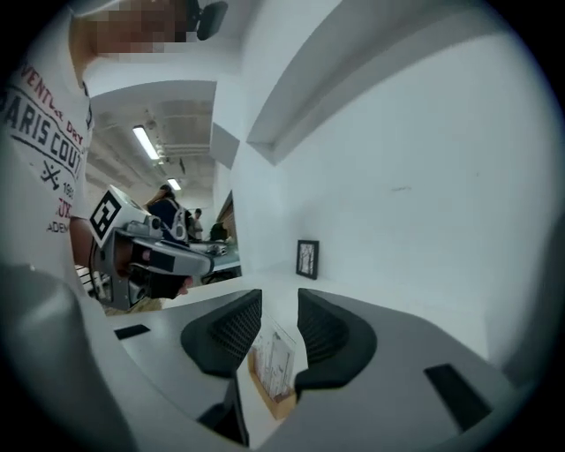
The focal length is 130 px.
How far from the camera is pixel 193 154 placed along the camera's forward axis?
237.8 cm

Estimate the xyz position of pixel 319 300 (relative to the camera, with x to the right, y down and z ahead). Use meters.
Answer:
(0.025, 0.051, 0.082)

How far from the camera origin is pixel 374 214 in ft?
1.018

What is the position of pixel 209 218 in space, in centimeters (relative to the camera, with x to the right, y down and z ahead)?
(-242.1, -23.4, 415.1)

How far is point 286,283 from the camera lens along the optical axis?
50.0 cm

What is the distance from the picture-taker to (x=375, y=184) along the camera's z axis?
296 millimetres

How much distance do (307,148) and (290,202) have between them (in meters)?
0.261

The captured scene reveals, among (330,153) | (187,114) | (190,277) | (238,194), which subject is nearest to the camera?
(190,277)

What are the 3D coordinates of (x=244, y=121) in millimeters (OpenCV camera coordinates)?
(-211, -592, 634)

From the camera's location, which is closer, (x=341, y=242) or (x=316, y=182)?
(x=341, y=242)

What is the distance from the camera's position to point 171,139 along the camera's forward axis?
196.7 cm

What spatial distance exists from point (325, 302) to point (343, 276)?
0.398 metres

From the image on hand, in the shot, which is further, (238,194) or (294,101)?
(238,194)

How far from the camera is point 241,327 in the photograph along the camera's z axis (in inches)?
3.10

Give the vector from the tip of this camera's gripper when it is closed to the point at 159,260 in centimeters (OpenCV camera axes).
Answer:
(-14.0, -1.1, 1.7)

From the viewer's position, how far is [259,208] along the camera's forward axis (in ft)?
2.256

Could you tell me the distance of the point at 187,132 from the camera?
1967mm

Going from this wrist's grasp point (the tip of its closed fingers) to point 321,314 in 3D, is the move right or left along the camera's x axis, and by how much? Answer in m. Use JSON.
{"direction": "right", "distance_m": 0.032}

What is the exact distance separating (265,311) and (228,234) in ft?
7.726

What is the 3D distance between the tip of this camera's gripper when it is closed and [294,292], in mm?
373

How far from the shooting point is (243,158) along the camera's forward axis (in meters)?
0.661

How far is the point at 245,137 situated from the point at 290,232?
0.574 metres

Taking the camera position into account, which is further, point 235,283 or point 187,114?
point 187,114

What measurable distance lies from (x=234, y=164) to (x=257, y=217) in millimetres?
473

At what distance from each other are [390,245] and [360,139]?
296mm

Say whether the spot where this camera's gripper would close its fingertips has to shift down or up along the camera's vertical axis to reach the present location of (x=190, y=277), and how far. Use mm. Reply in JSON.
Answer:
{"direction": "down", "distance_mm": 23}

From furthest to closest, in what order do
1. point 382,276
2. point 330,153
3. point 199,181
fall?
point 199,181 → point 330,153 → point 382,276
